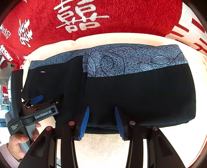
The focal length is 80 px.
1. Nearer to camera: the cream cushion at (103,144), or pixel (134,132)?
pixel (134,132)
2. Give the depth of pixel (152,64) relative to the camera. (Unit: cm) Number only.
11.7
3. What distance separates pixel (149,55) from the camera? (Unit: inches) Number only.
4.6
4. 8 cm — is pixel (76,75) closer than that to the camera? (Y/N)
N
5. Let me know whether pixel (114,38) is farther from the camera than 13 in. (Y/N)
N
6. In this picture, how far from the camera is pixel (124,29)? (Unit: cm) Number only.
17.6
